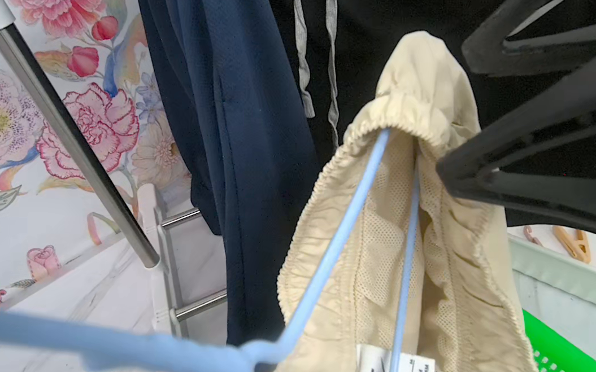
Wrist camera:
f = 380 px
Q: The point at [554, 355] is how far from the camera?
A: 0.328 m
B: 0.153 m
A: A
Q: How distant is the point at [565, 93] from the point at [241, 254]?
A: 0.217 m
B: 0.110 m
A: A
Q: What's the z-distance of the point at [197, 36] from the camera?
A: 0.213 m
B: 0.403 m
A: A
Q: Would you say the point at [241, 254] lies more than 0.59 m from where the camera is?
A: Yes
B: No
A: B
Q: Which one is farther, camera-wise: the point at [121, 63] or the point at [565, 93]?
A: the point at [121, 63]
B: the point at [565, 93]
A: A
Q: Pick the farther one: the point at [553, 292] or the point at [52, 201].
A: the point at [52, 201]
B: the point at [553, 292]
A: A
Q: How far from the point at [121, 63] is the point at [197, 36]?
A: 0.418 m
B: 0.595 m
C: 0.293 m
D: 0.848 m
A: A
